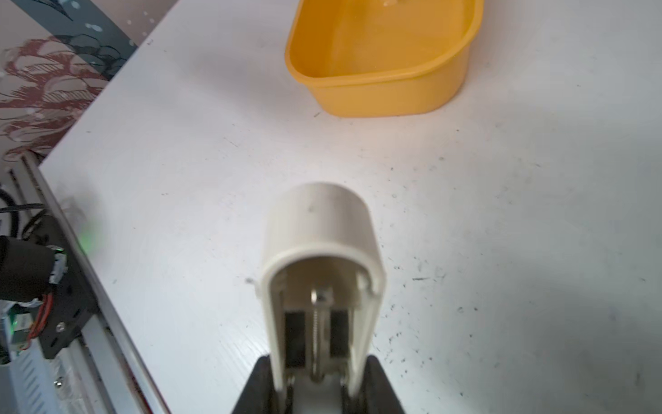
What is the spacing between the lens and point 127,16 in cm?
55.7

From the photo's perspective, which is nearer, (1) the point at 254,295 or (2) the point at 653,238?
(2) the point at 653,238

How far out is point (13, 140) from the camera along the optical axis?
0.51 metres

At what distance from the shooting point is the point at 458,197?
24.3 cm

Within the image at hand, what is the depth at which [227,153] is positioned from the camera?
1.148 ft

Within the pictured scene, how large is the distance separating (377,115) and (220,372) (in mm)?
253

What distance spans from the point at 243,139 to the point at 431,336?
267 millimetres

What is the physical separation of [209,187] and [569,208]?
12.84 inches

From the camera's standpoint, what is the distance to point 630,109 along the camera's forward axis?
225 millimetres

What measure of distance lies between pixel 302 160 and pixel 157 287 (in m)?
0.20

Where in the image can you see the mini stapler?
(321,259)

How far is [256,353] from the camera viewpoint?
252mm

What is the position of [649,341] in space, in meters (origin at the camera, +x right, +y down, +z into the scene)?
(0.177, 0.070, 0.179)

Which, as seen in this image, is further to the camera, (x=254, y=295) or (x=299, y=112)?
(x=299, y=112)

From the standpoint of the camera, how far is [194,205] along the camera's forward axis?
337mm

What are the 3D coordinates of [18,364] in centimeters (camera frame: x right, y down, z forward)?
(-35.7, 16.7, 33.5)

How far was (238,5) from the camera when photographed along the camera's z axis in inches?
18.28

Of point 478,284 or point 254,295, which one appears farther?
point 254,295
